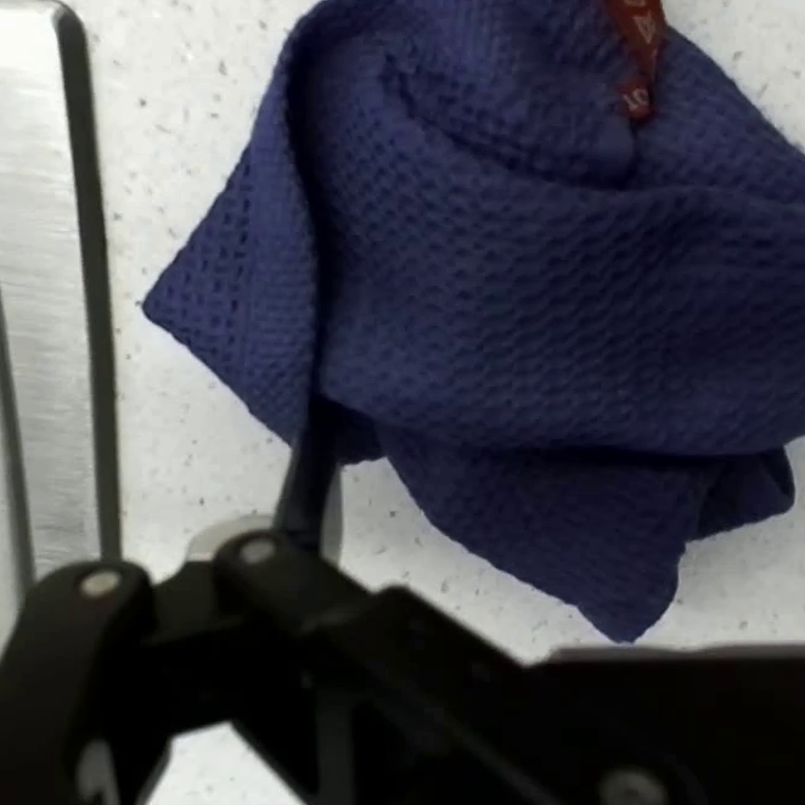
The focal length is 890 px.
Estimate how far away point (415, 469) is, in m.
0.232
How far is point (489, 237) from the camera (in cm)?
18.6
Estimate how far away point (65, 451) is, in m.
0.274
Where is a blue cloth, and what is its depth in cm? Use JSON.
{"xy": [585, 298], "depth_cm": 19.2}
